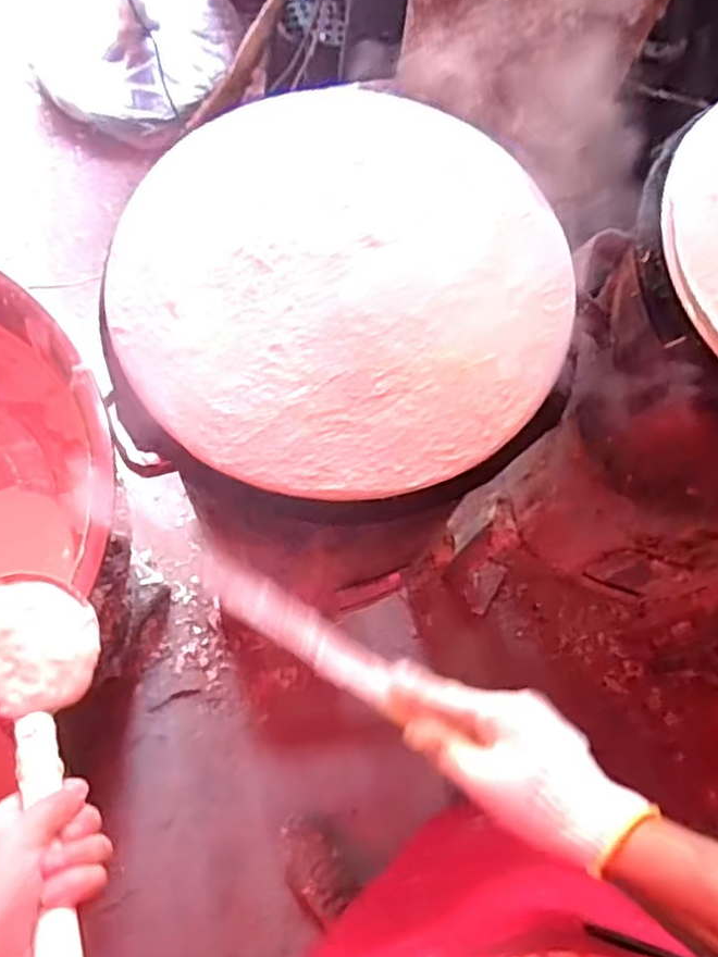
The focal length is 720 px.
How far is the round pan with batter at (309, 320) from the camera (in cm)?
59.5
